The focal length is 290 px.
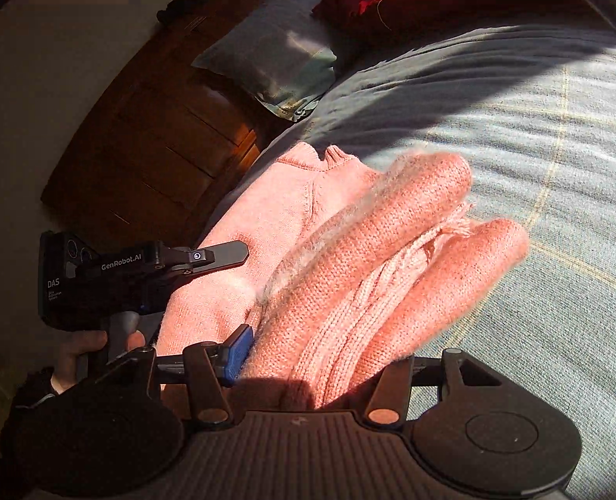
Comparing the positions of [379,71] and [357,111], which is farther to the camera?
[379,71]

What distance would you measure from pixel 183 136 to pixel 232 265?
2.419 ft

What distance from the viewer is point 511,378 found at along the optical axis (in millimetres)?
123

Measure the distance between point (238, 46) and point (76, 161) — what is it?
59.1cm

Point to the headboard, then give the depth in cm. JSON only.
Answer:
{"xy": [153, 153], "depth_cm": 73.2}

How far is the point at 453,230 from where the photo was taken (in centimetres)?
10.5

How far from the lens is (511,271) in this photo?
157mm

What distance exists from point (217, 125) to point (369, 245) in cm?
83.4

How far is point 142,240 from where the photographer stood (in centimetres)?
76.6

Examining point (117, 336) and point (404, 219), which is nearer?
point (404, 219)

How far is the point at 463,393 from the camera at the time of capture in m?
0.060

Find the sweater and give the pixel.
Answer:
(269, 215)

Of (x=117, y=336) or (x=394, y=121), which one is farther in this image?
(x=394, y=121)

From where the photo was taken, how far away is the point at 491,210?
192mm

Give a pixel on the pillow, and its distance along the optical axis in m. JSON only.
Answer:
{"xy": [278, 63], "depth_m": 0.687}

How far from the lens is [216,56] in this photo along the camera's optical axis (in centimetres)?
66.1

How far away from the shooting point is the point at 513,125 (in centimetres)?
21.0

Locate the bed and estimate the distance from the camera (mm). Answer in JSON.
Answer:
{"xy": [522, 114], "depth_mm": 206}

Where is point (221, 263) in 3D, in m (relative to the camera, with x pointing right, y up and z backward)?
(-0.058, -0.008, -0.190)

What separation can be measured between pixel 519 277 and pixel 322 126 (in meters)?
0.516

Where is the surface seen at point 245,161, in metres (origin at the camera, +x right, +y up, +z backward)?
(-0.187, 0.272, -0.843)
